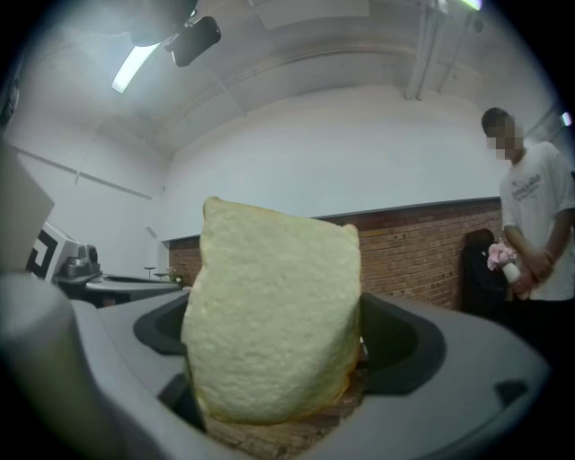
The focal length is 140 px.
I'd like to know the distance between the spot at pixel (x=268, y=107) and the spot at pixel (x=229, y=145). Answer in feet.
Straight line: 2.4 feet.
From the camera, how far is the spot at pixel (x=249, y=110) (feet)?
Estimated at 4.9 feet.
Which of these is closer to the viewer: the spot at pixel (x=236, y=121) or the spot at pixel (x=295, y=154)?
The closer one is the spot at pixel (x=295, y=154).
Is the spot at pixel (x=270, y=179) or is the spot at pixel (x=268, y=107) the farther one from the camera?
That's the spot at pixel (x=268, y=107).
